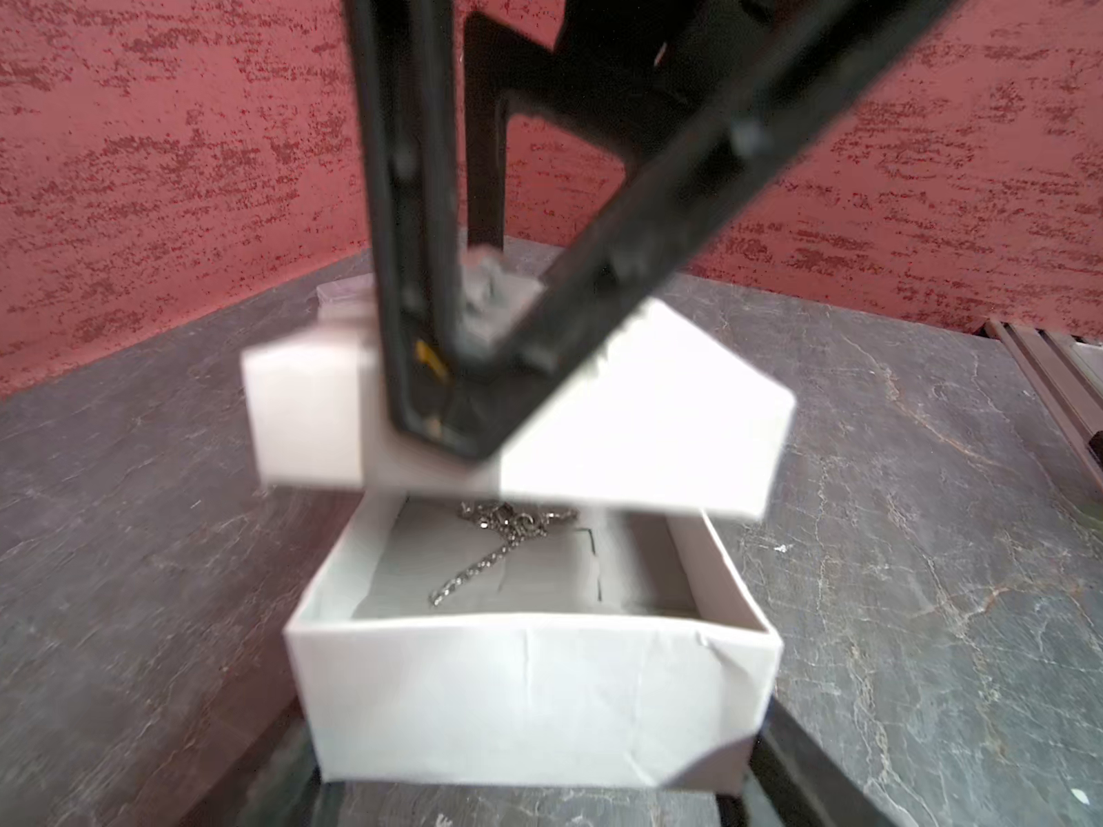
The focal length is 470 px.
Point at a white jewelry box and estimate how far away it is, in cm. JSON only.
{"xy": [589, 670], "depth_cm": 6.6}
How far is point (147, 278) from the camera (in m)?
0.43
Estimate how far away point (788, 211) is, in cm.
54.4
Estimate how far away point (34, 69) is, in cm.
32.7
